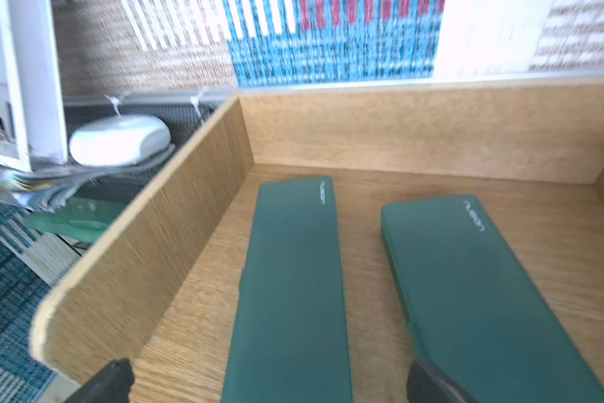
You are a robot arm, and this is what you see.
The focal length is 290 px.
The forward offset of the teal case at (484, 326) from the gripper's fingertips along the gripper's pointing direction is 53 mm.
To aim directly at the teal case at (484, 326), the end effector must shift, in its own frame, down.
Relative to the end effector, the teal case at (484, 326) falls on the right.
